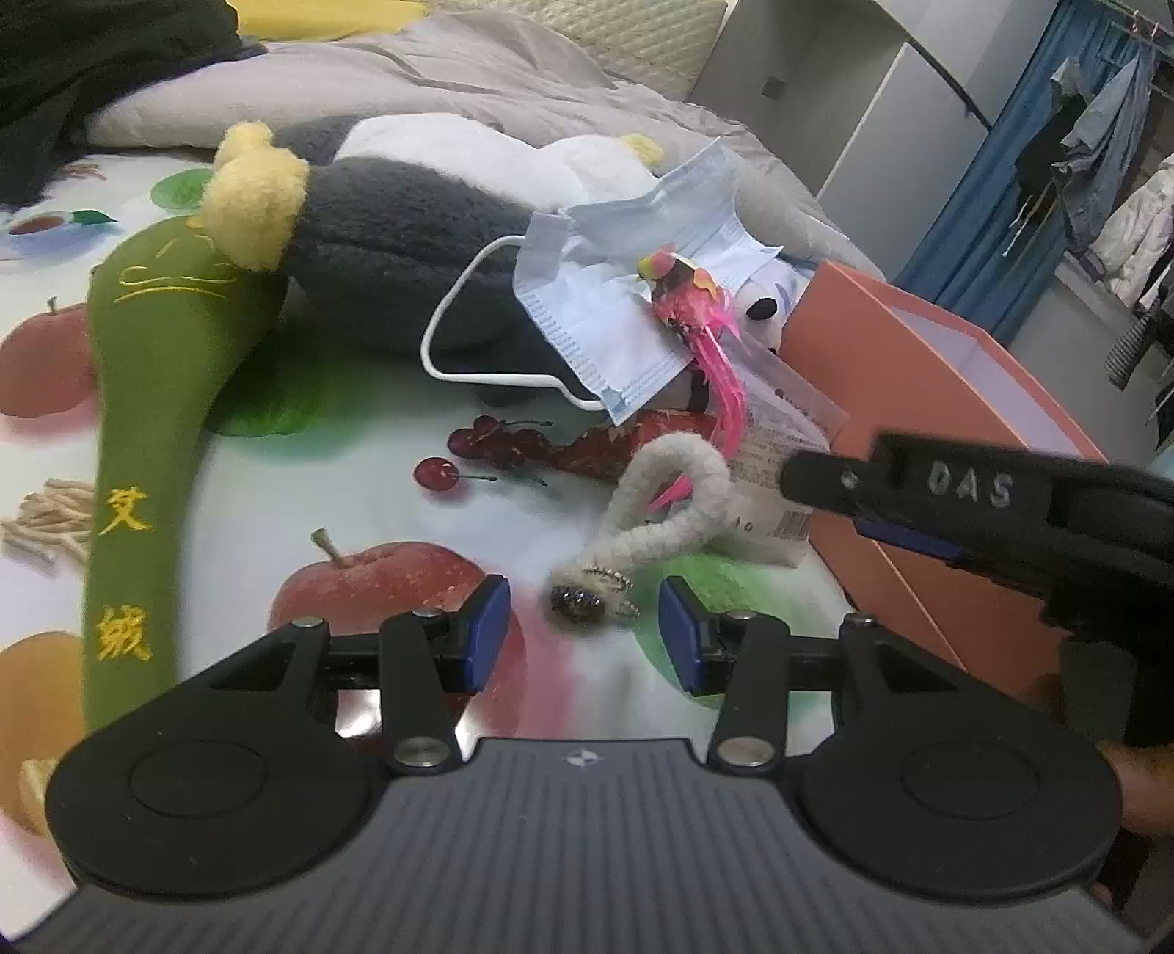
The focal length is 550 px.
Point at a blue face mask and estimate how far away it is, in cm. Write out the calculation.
Position in the image: (577, 282)
Edge pixels: (544, 213), (663, 386)
Size in pixels = sqrt((663 - 544)**2 + (386 - 213)**2) = 210 px
Physical size ~ 8.3 cm
Depth = focal length * physical size / size in pixels = 550 * 8.3 / 210 = 21.7 cm
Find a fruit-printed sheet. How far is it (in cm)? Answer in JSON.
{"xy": [320, 435], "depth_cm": 20.6}
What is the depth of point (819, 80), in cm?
157.5
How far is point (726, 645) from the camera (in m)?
0.107
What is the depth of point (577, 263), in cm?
23.0
